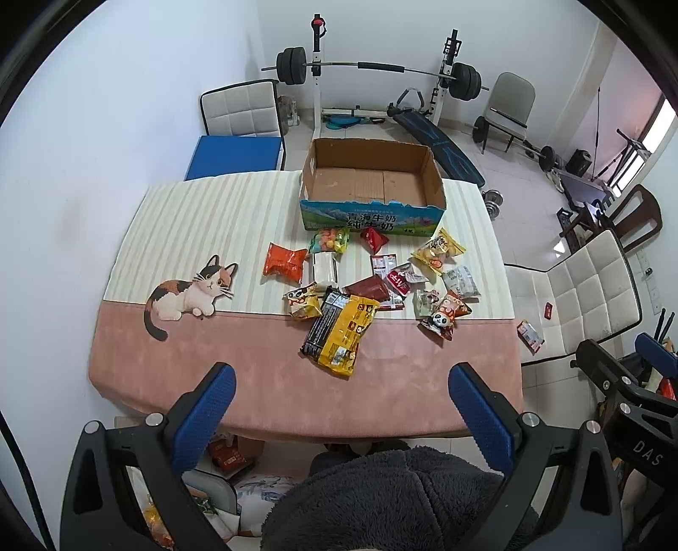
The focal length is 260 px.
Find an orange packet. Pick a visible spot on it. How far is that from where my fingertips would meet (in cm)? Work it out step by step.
Where the fingertips would meet: pixel (340, 355), depth ≈ 13.1 cm
Orange packet: pixel (283, 264), depth ≈ 57.5 cm
Forward = object depth - fingertip depth = 57.5 - 13.1 = 44.4 cm
Right of the fingertips ≈ -12.9 cm
Down from the fingertips ≈ -8.6 cm
Distance = √(forward² + right² + down²) = √(44.4² + (-12.9)² + (-8.6)²) = 47.0 cm
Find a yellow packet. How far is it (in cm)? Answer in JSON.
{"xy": [437, 250], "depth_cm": 58.4}
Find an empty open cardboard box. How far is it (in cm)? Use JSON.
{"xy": [373, 189], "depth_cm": 66.7}
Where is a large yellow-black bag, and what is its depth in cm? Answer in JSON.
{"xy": [341, 329], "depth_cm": 51.4}
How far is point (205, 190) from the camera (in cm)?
69.0
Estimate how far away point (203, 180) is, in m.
0.710
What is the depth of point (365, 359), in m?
0.497
